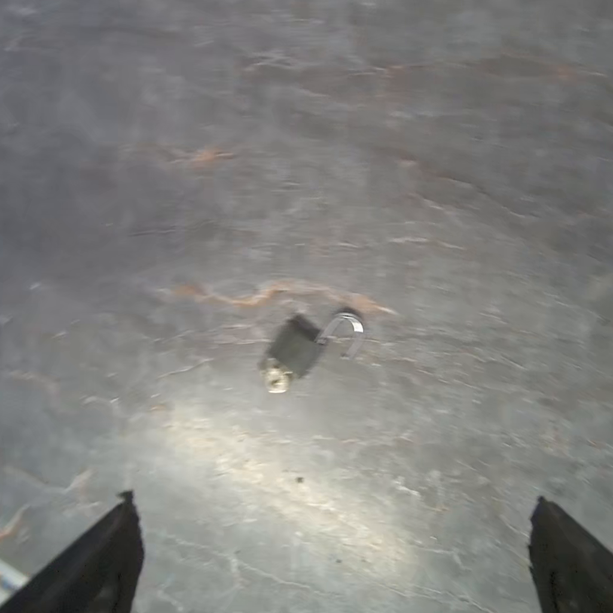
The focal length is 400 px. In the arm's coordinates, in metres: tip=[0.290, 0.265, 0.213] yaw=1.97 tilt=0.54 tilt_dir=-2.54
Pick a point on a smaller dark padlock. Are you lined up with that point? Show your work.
Smaller dark padlock: at (296, 352)
Spot straight below the gripper: (363, 388)
Gap right in the picture ~ -0.047 m
Gap up in the picture ~ 0.024 m
Picture right, in the arm's axes = (cos(yaw), sin(yaw)) = (cos(1.97), sin(1.97)) = (-0.389, 0.921)
Picture up, in the arm's axes = (-sin(yaw), cos(yaw)) = (-0.921, -0.389)
Move = gap right * picture right + gap up * picture up = -0.047 * (-0.389, 0.921) + 0.024 * (-0.921, -0.389) = (-0.004, -0.053) m
New position = tip + move = (0.290, 0.265) + (-0.004, -0.053) = (0.286, 0.212) m
Length of the move = sqrt((-0.004)**2 + (-0.053)**2) = 0.053 m
Lined up (within 0.02 m)? 0.053 >= 0.02, so no
